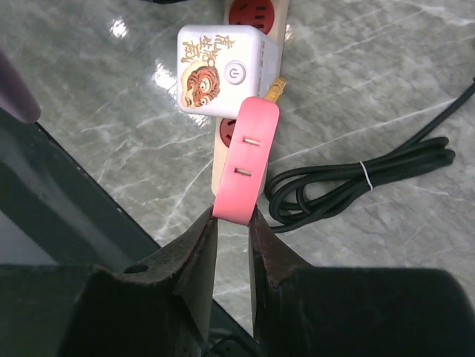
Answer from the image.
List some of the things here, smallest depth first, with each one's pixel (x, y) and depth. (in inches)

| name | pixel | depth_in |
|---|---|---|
| white square power adapter | [220, 67] | 7.4 |
| power strip | [269, 16] | 9.0 |
| coiled black cable | [289, 205] | 11.4 |

